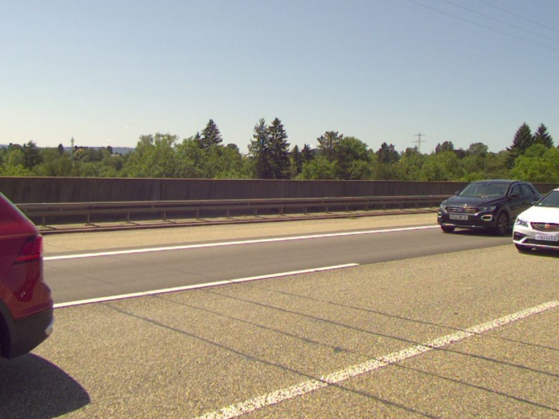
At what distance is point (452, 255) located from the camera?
1207 cm

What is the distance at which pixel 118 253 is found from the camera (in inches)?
451

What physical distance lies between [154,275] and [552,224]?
27.3 feet

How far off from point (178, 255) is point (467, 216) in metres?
9.34

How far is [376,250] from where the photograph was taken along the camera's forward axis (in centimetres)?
1258

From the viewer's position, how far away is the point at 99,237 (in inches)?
559

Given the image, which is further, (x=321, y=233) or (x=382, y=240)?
(x=321, y=233)

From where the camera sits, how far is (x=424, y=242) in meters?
14.5

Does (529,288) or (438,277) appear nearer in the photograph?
(529,288)

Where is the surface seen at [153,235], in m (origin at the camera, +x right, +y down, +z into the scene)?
(-3.26, 0.65, 14.90)

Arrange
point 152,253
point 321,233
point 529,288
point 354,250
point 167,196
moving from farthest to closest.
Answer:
point 167,196 > point 321,233 > point 354,250 > point 152,253 > point 529,288

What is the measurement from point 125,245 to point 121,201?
19.1 feet

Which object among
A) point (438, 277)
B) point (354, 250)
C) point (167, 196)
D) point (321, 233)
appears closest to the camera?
point (438, 277)

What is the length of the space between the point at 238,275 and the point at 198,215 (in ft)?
38.1

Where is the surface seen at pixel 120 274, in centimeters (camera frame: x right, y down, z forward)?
(-245, 96, 890)

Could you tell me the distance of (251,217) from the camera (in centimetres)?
2057

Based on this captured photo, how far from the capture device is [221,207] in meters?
19.6

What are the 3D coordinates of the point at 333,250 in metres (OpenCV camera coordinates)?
(1.08, 0.82, 12.35)

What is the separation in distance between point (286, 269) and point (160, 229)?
771cm

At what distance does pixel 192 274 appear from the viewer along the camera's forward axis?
29.6 ft

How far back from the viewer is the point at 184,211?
65.5 ft

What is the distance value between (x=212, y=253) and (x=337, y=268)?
2.77 metres

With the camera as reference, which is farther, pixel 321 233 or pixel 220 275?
pixel 321 233
